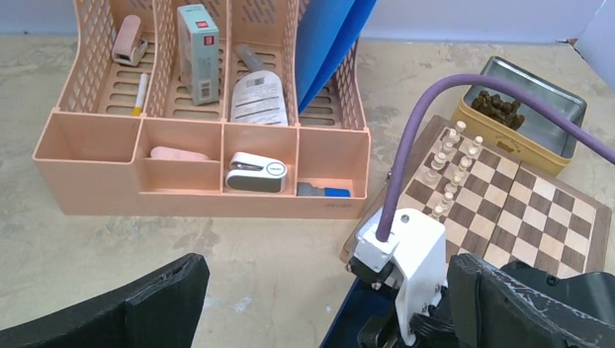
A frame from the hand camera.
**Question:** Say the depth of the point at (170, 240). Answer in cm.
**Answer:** 46.9cm

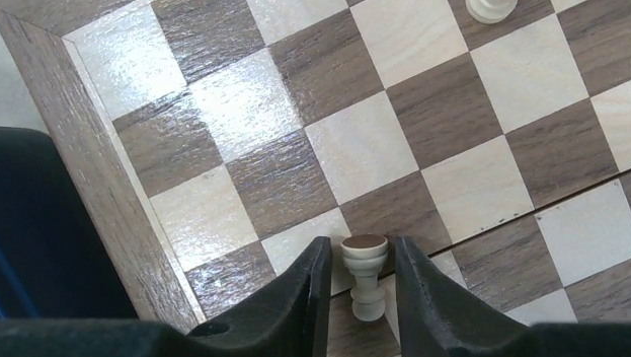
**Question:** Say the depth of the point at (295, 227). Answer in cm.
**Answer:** 15.5cm

